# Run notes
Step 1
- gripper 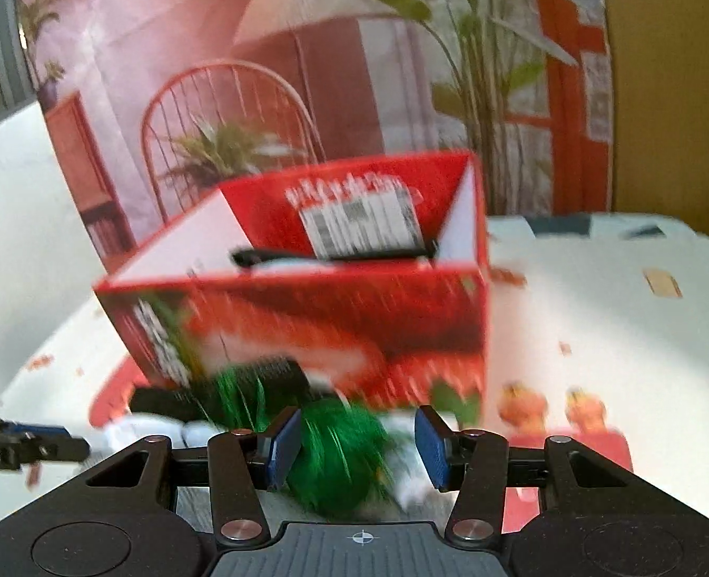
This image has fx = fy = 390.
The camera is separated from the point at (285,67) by 603 millimetres.
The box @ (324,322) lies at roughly 233 millimetres from the camera.
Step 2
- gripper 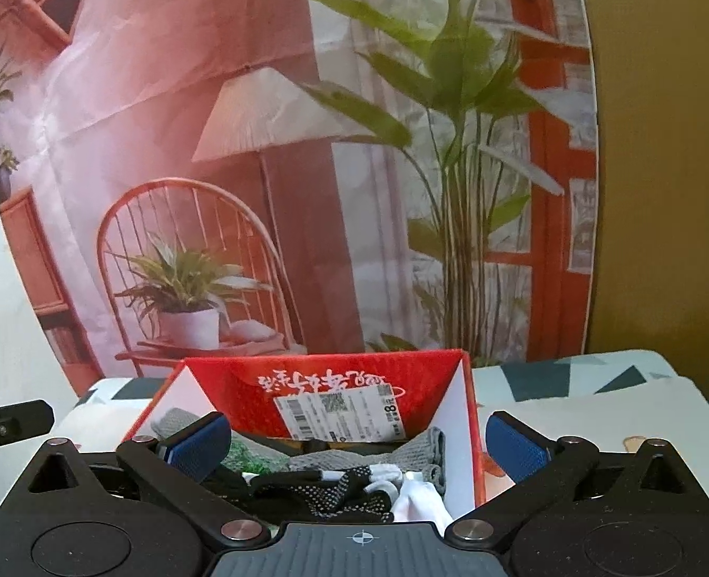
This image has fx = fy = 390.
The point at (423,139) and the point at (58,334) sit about 965 millimetres from each other.
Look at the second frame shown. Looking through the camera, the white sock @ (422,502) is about 219 millimetres away.
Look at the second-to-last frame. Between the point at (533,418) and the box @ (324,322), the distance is 162 millimetres.
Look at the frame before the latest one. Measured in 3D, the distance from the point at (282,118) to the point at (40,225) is 937 millimetres.
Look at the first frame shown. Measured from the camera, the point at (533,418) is 249 millimetres away.
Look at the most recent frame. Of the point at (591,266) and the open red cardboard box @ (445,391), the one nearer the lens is the open red cardboard box @ (445,391).
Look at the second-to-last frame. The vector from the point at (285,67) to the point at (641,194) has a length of 645 millimetres.
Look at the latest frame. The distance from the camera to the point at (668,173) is 410 millimetres.
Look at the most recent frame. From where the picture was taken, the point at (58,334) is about 811 millimetres away.
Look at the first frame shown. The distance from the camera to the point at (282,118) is 662 millimetres.
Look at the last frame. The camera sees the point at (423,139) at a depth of 525 millimetres.
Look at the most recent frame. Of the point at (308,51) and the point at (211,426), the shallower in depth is the point at (211,426).
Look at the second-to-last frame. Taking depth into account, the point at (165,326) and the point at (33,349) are 1232 millimetres apart.
